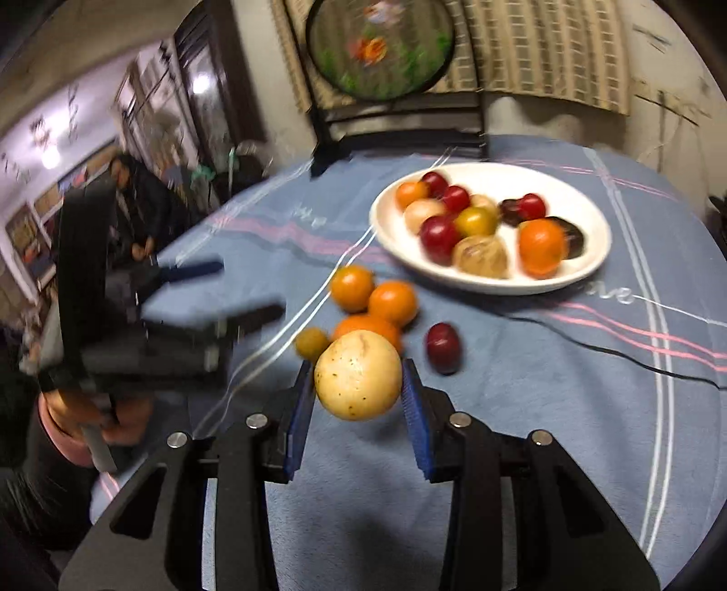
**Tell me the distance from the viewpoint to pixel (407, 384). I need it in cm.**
Close to 10.5cm.

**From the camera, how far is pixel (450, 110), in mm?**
Around 394mm.

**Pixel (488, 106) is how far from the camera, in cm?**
Roughly 80.3cm from the viewpoint.

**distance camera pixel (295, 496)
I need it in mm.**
Around 128mm.

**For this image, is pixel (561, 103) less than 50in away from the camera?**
Yes

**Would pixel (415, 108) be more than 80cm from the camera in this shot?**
No

